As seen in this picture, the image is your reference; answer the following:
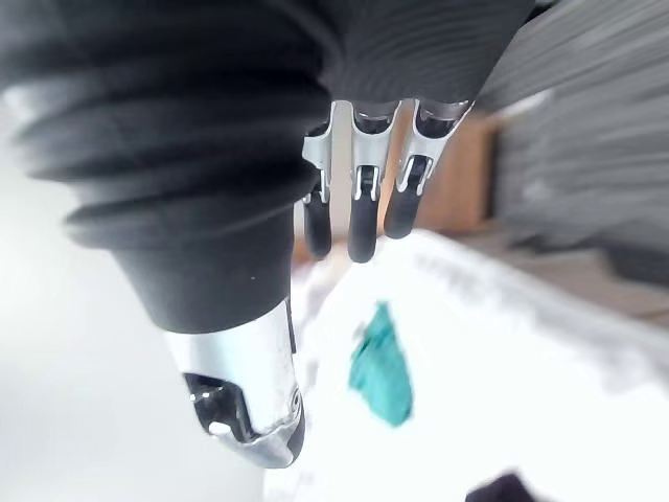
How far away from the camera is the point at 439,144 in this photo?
0.128m

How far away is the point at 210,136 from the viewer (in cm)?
4.7

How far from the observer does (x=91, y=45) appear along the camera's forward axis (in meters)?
0.037

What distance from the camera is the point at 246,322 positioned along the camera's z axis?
0.076m

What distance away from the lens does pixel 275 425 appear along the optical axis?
0.309ft

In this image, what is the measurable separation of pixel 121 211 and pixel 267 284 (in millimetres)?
31

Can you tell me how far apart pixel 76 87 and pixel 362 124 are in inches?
4.28

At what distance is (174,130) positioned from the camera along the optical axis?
45 mm

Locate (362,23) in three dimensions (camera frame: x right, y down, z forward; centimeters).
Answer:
(0.7, -4.7, 6.3)

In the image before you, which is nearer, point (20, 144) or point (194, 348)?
point (20, 144)

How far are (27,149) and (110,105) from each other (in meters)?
0.017

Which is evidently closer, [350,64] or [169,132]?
[169,132]

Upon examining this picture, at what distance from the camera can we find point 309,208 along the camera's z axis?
0.532 feet

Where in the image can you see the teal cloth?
(382,367)

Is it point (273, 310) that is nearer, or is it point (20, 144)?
point (20, 144)

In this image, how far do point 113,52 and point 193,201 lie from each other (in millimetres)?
21

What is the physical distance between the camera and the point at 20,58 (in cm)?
3.9

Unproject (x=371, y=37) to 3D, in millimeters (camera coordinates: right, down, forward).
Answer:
(10, -48, 67)
